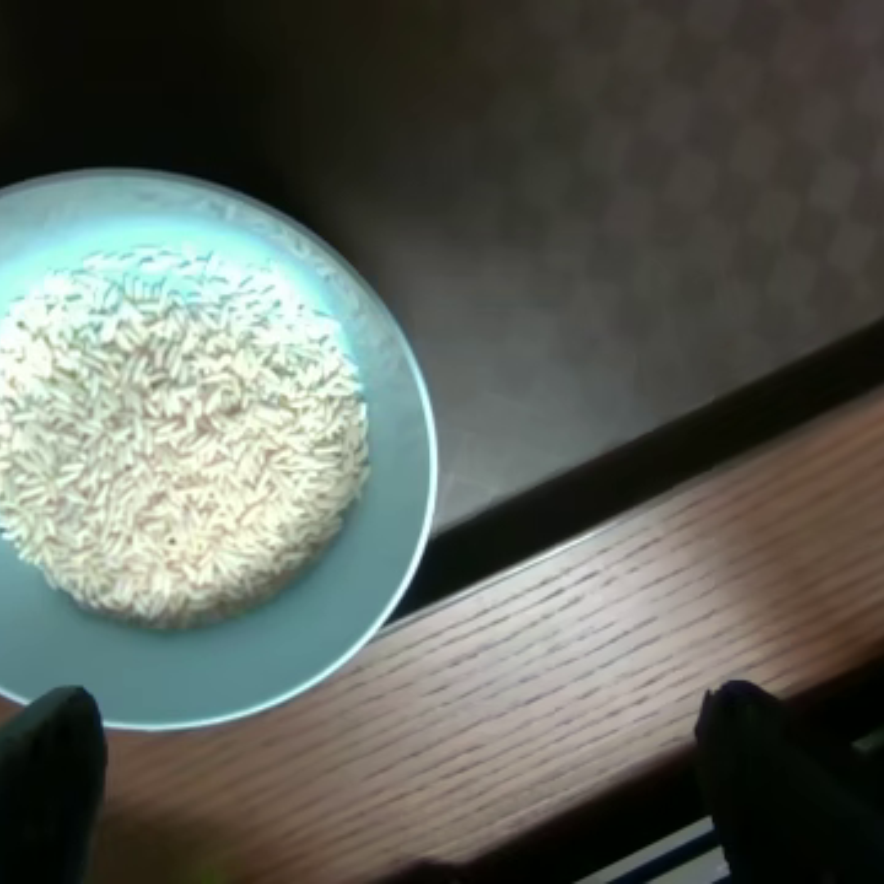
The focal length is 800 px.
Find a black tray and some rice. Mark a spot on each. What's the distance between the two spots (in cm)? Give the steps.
Black tray: at (688, 207), depth ≈ 20.4 cm
Rice: at (170, 462), depth ≈ 19.1 cm
Gap across the image ≈ 14.4 cm
Depth gap = 20.4 - 19.1 = 1.3 cm
Total distance = √(gap across the image² + depth gap²) = √(14.4² + 1.3²) = 14.5 cm
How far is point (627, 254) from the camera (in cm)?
20.6
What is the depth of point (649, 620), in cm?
24.2
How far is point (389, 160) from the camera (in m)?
0.19
